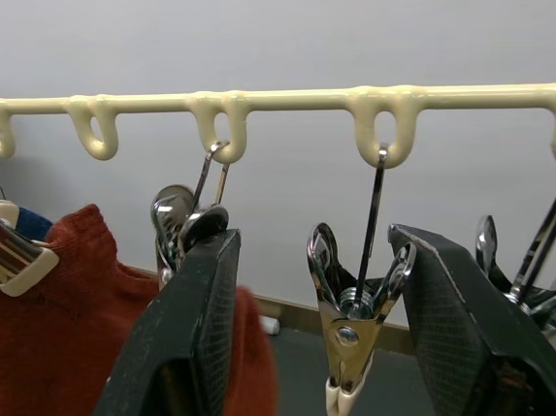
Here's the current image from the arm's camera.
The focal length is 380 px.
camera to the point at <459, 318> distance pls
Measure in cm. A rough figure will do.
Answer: 7
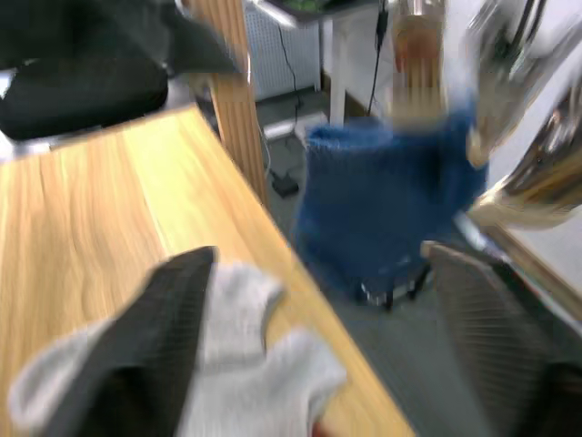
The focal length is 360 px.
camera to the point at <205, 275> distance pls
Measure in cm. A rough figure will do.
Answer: 9
